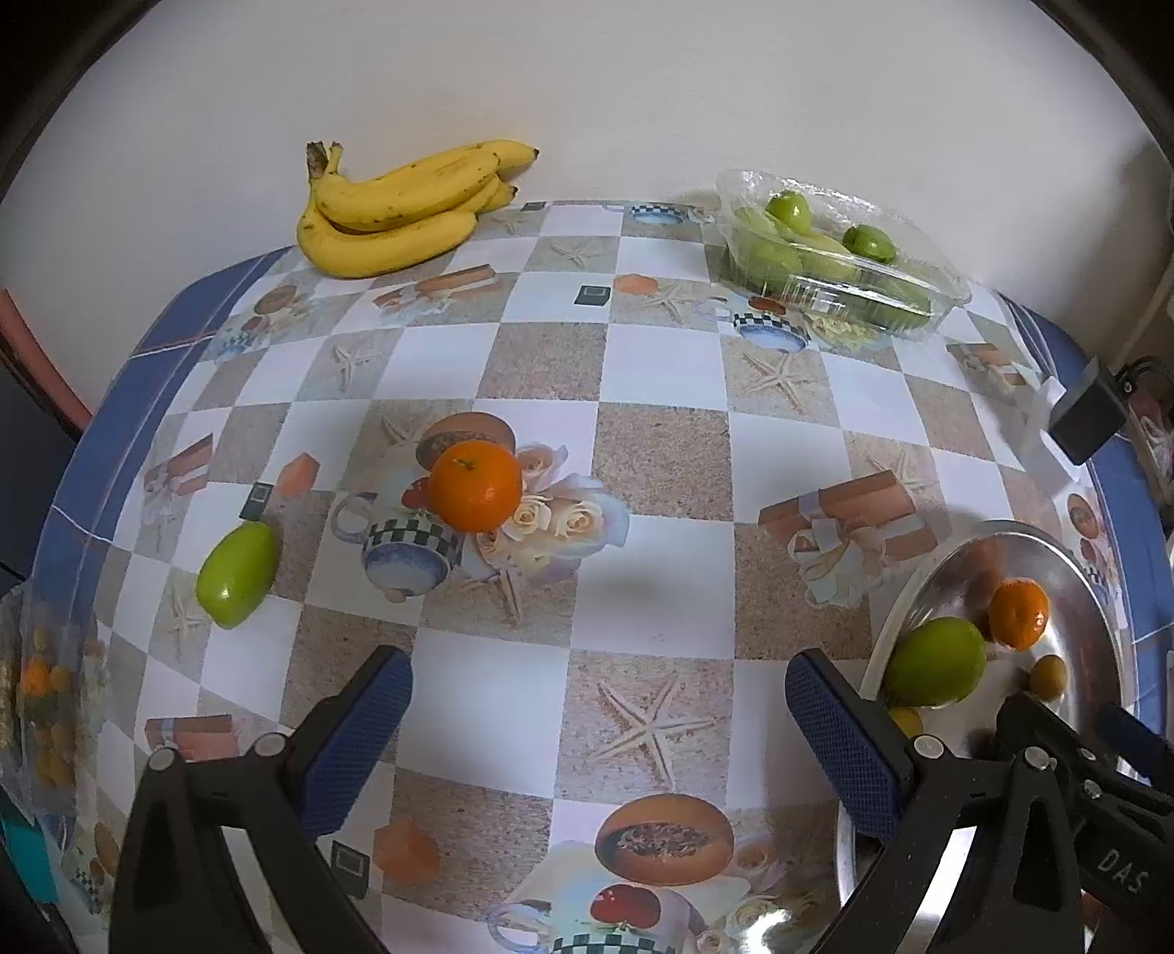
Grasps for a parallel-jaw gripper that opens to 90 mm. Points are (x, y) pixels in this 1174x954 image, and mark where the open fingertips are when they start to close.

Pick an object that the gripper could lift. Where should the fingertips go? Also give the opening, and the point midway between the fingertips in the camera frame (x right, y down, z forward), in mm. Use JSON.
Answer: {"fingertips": [[420, 534], [544, 467]], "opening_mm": 63, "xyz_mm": [-49, -7, 193]}

